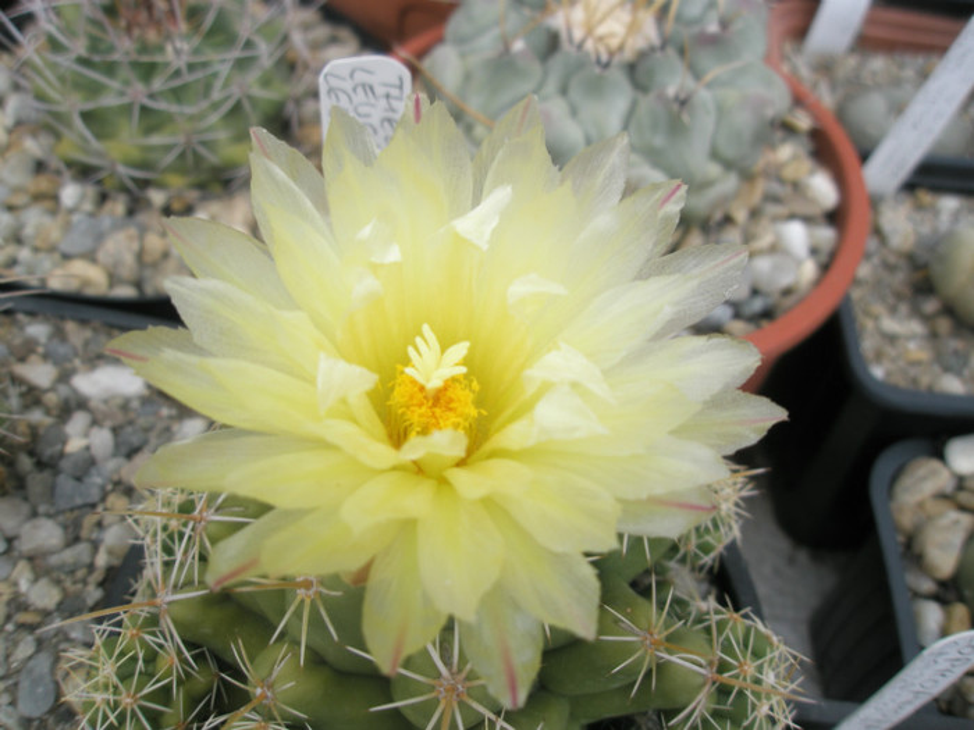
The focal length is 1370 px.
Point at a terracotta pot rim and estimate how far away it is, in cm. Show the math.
Position in the image: (843, 217)
Opposite edges: (430, 29), (856, 267)
Apparent span = sqrt((856 - 430)^2 + (267 - 29)^2) = 488 px
Actual span: about 8.1 cm
Depth = focal length * actual span / apparent span = 1370 * 8.1 / 488 = 22.7 cm
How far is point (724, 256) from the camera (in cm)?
13.2
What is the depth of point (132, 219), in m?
0.228
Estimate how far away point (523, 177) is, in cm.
13.0
